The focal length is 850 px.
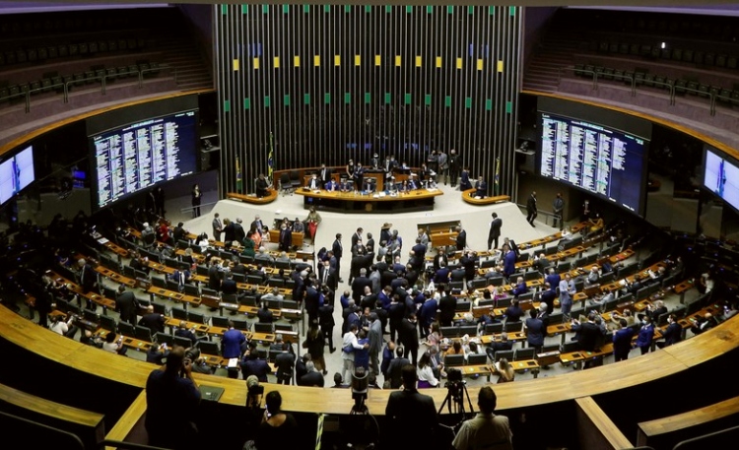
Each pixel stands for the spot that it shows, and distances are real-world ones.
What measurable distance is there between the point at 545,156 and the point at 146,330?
1316 centimetres

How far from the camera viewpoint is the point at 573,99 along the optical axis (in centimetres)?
2256

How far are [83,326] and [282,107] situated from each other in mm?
13488

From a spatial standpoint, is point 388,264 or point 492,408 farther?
point 388,264

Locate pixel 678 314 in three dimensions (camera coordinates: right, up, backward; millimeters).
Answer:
(5706, -1656, -15641)

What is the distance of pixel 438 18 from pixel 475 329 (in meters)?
13.8

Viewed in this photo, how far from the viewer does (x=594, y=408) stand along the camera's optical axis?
673 cm

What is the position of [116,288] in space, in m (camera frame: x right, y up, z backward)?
(-5.53, -1.38, -18.53)

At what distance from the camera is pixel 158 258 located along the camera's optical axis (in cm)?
1925

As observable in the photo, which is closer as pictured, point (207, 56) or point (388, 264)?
point (388, 264)

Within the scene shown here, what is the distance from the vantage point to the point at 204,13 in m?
25.1

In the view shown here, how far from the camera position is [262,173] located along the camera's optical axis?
2647 cm

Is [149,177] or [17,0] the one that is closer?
[17,0]

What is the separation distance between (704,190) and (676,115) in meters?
3.18

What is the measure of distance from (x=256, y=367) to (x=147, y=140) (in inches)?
475

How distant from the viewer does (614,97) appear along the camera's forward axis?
22141mm

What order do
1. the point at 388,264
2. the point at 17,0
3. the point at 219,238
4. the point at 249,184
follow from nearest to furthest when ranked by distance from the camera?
the point at 17,0
the point at 388,264
the point at 219,238
the point at 249,184

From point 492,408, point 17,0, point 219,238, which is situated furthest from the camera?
point 219,238

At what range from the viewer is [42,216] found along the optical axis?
1880 centimetres

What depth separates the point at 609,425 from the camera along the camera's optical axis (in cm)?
647

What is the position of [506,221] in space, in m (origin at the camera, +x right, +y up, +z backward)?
(3.85, 0.11, -23.70)

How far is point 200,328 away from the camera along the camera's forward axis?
1549 centimetres

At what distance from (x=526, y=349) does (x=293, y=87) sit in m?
15.1
